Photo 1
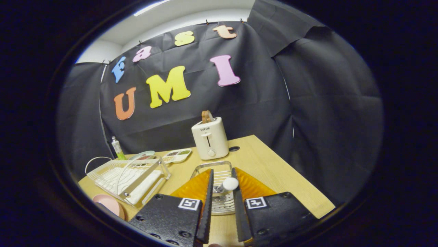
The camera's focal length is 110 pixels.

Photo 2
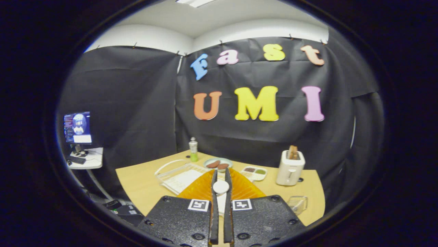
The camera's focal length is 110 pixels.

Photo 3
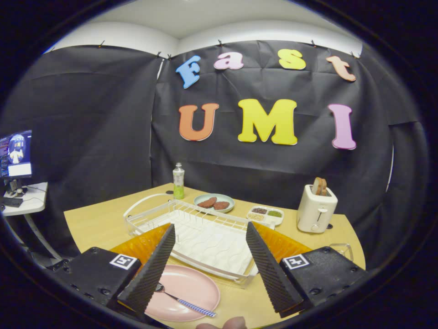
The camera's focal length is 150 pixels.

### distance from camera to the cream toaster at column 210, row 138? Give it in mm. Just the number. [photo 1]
399

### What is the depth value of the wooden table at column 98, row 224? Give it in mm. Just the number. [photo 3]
371

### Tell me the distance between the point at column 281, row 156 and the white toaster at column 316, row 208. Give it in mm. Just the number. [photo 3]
445

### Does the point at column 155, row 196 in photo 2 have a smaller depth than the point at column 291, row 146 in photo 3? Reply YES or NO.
YES

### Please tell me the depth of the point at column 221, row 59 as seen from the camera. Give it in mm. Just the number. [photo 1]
709

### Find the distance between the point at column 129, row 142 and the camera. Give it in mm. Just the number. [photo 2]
732

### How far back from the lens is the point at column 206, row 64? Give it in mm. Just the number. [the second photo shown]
1006

